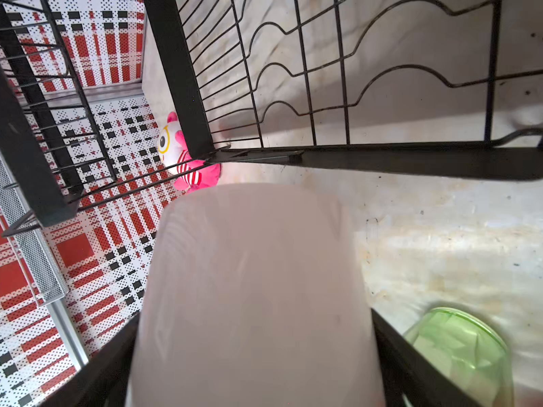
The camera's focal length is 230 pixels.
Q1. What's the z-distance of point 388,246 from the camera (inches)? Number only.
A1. 9.9

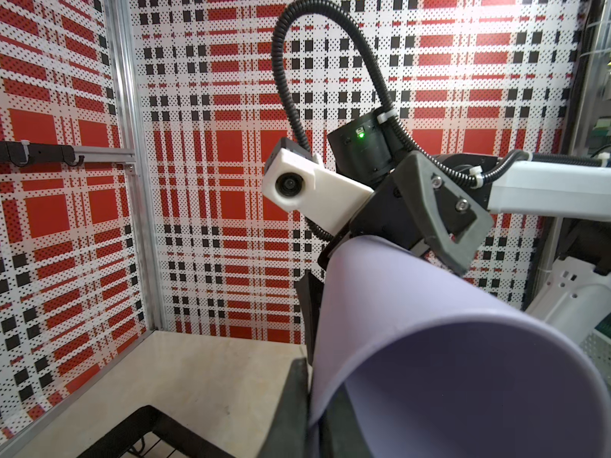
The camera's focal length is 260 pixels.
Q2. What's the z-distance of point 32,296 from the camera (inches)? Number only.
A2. 19.7

